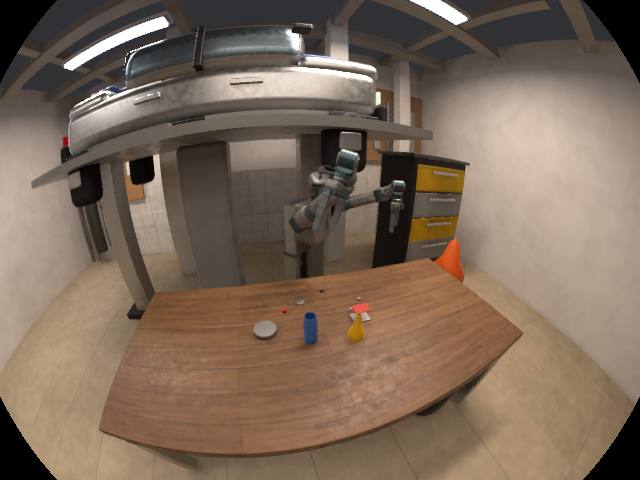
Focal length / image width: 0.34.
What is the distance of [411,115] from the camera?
3825mm

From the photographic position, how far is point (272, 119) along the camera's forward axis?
1192 mm

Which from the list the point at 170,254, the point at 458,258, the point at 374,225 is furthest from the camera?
the point at 374,225

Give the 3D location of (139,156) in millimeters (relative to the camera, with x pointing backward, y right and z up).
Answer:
(-1676, -2024, 936)

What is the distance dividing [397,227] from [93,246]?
609.3 centimetres

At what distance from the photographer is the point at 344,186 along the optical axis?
0.74 m

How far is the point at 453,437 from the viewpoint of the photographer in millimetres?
888

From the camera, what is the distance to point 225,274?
208.8 cm

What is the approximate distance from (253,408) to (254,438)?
0.436 ft

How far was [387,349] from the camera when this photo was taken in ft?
3.00

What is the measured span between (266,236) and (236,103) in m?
3.08

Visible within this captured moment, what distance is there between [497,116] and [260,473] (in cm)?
499.5

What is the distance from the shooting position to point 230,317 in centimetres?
110.6

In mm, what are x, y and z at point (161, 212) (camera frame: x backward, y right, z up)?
(-3418, -3133, 544)

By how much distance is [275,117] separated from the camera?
3.908ft

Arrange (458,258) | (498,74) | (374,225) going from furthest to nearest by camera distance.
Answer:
(374,225) > (498,74) > (458,258)

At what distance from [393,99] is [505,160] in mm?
2574

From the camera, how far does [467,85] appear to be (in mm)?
2530

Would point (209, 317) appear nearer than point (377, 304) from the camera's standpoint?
Yes

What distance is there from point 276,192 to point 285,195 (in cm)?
18.4

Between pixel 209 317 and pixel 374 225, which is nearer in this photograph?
pixel 209 317

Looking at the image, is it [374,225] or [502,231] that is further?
[374,225]

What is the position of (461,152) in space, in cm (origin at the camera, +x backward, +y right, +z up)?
(-317.7, 264.6, 163.6)
